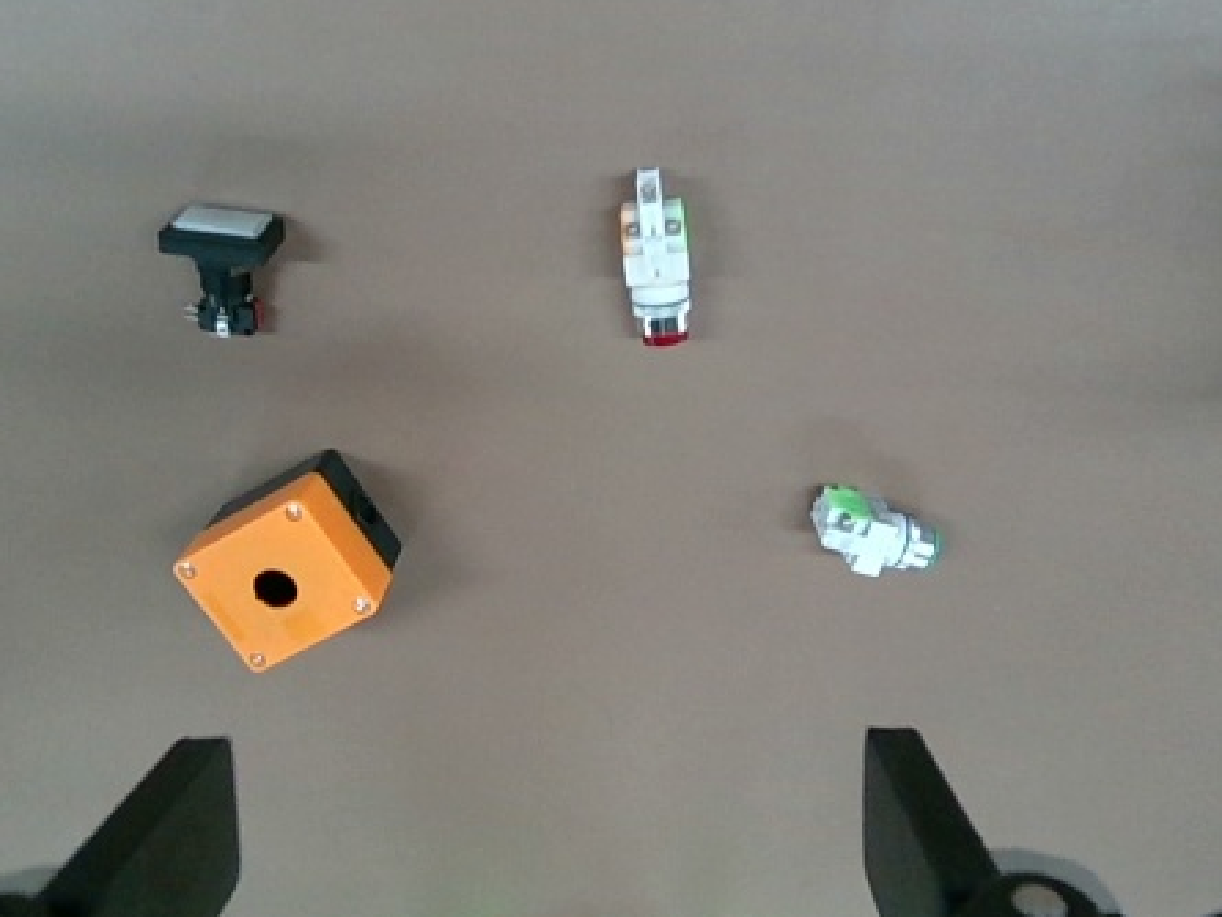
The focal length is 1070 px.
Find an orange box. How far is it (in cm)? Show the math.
Location: (289, 569)
Endpoints: (213, 620), (375, 506)
Size in pixels = √((375 - 213)² + (620 - 506)²) = 198 px
Real size ≈ 9.5 cm
Depth = focal length × real size / size in pixels = 1070 × 9.5 / 198 = 51.3 cm
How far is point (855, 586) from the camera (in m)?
0.586
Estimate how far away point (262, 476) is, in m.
0.568
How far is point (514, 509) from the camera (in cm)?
57.3
